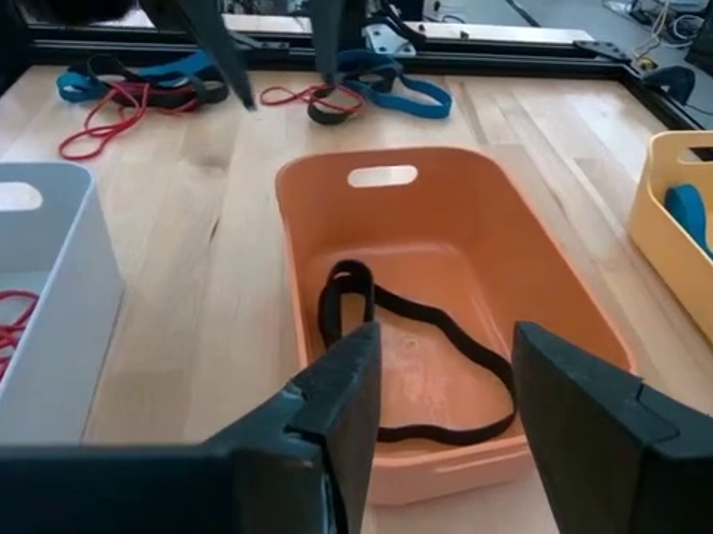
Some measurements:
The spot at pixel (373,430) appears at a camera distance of 0.089 m.
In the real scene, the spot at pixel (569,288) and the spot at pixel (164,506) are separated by 0.237 m, point to point.
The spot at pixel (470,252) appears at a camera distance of 0.342 m.
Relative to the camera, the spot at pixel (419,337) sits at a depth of 0.300 m.
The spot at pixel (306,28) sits 0.645 m from the camera.
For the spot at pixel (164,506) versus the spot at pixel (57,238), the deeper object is the spot at pixel (57,238).
